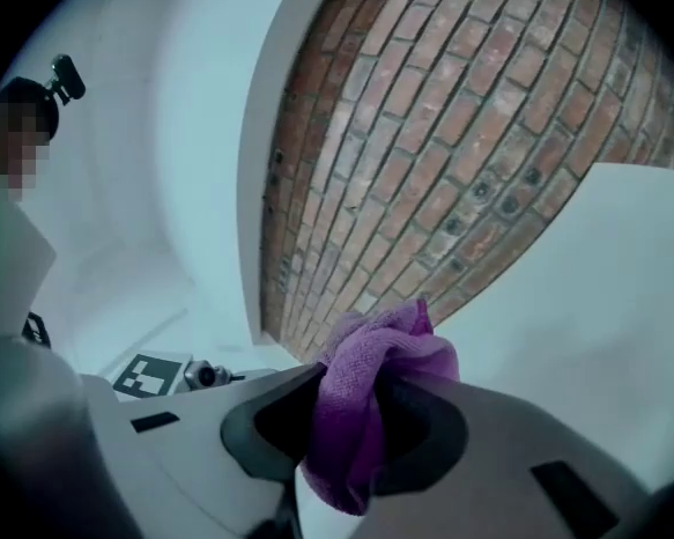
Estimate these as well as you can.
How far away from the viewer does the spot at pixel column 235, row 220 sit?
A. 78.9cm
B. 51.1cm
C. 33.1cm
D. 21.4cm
B

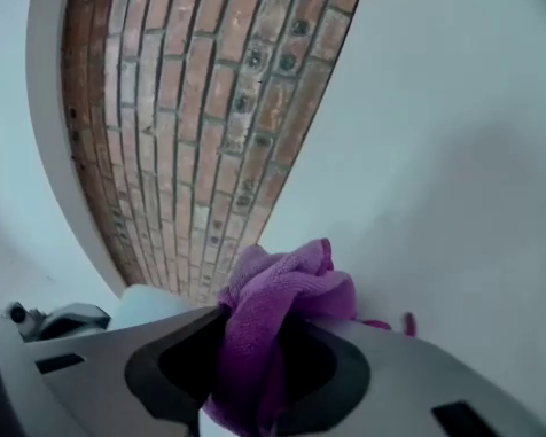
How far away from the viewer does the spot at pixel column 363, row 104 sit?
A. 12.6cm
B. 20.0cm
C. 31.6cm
B

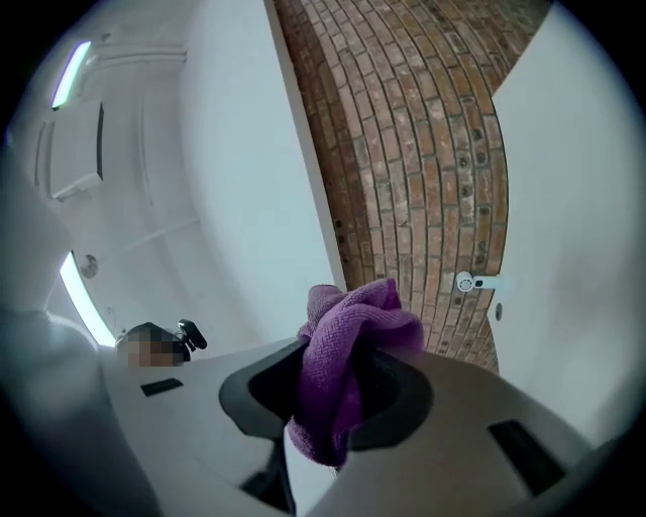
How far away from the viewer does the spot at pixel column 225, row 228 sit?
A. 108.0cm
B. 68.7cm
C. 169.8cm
A

